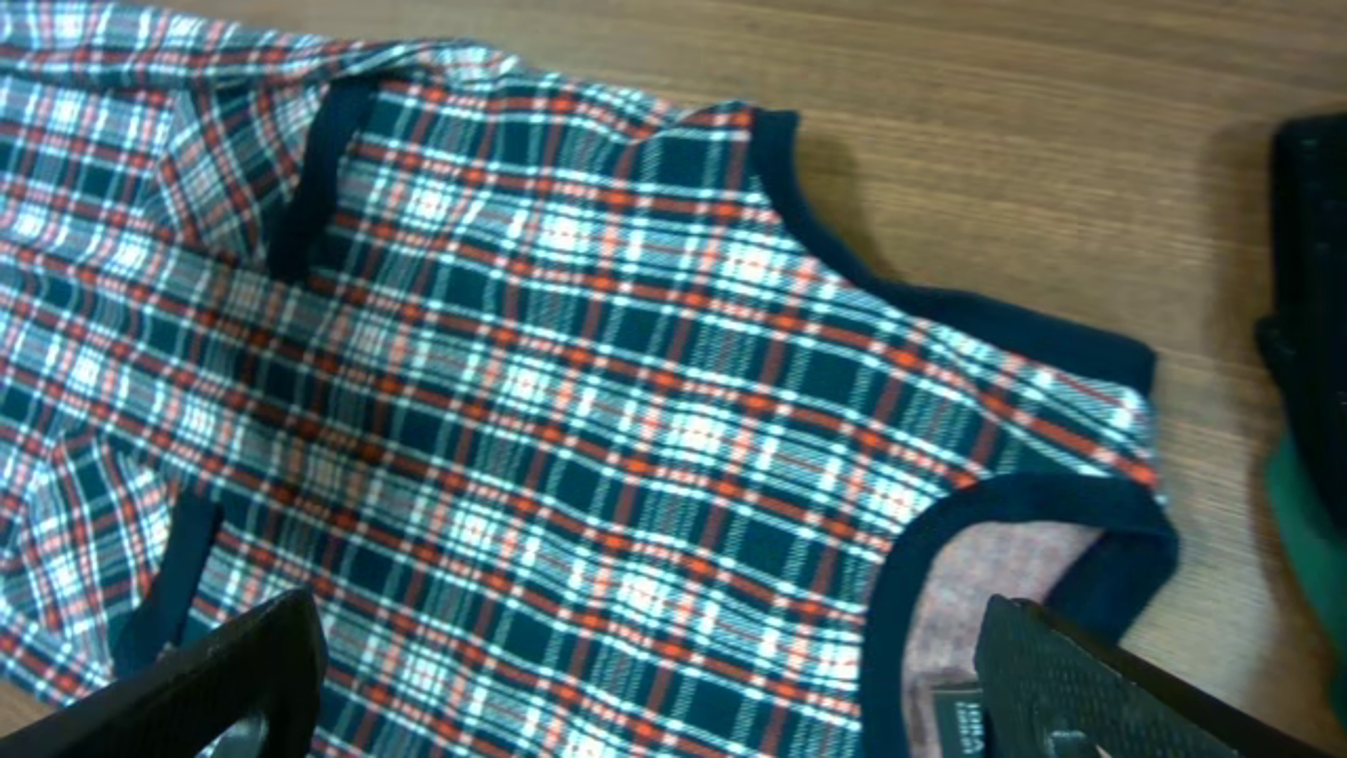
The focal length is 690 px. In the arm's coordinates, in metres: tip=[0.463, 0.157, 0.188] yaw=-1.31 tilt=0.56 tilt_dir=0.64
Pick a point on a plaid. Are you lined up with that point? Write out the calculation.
Plaid: at (577, 432)
Spot straight below the gripper: (773, 501)
Error right in the image: about -0.088 m
Error up in the image: about 0.028 m
Image right, in the arm's axes = (cos(yaw), sin(yaw)) = (cos(-1.31), sin(-1.31)) = (0.258, -0.966)
Image up, in the arm's axes = (-sin(yaw), cos(yaw)) = (0.966, 0.258)
Move = error right * image right + error up * image up = -0.088 * (0.258, -0.966) + 0.028 * (0.966, 0.258) = (0.004, 0.092) m
Target = tip + move = (0.463, 0.157) + (0.004, 0.092) = (0.467, 0.249) m
Distance to move = sqrt(0.004^2 + 0.092^2) = 0.092 m
Lined up (within 0.02 m)? 0.092 >= 0.02, so no
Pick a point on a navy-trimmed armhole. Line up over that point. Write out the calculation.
Navy-trimmed armhole: at (1110, 582)
Spot straight below the gripper: (773, 501)
Error right in the image: about 0.121 m
Error up in the image: about -0.025 m
Image right, in the arm's axes = (cos(yaw), sin(yaw)) = (cos(-1.31), sin(-1.31)) = (0.258, -0.966)
Image up, in the arm's axes = (-sin(yaw), cos(yaw)) = (0.966, 0.258)
Move = error right * image right + error up * image up = 0.121 * (0.258, -0.966) + (-0.025) * (0.966, 0.258) = (0.007, -0.123) m
Target = tip + move = (0.463, 0.157) + (0.007, -0.123) = (0.470, 0.034) m
Distance to move = sqrt(0.007^2 + (-0.123)^2) = 0.123 m
Lined up to begin with (within 0.02 m)? 0.123 >= 0.02, so no
